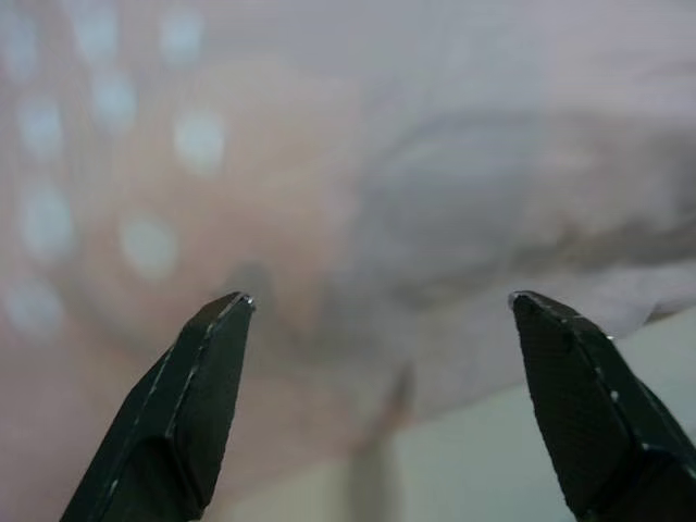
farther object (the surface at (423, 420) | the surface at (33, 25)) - the surface at (423, 420)
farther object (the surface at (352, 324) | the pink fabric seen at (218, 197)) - the surface at (352, 324)
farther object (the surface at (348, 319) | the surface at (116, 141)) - the surface at (348, 319)
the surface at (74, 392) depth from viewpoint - 114 mm
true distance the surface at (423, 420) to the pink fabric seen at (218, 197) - 113 mm
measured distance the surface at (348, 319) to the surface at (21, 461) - 93 mm
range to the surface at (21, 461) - 114 mm
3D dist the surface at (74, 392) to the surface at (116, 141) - 65 mm
